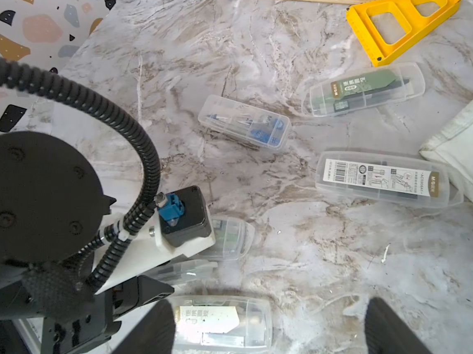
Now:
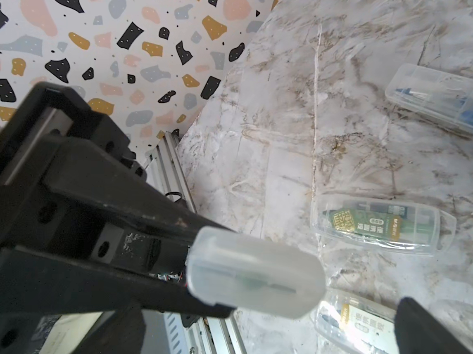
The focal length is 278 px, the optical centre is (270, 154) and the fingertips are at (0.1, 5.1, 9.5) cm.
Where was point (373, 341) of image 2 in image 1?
[201, 328]
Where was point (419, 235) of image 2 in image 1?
[229, 243]
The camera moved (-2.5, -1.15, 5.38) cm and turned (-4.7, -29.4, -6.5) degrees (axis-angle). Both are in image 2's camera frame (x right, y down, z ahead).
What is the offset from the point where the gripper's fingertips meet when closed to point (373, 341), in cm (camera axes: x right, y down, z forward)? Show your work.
In image 1: (201, 328)
Lens distortion: small
Corrected for the turn = (201, 328) rotated by (4.7, 29.4, 6.5) degrees = (329, 296)
Disparity in y = 296 - 341 = -45 px
Pixels from centre = 296 - 154 = 142 px
Depth = (focal length * move down - pixels from centre * move ahead) / disparity = (278 * (-1.15) - 142 * 5.38) / (-45) = (-319.7 - 763.96) / (-45) = -1083.66 / (-45) = 24.1 cm
Right of the camera ~ 9.0 cm
Down from the camera ~ 15.2 cm
From the fingertips = (right, down, depth) - fingertips = (9.0, 15.2, 24.1) - (0.1, 5.1, 9.5) = (8.9, 10.1, 14.6) cm
Between the fingers? no
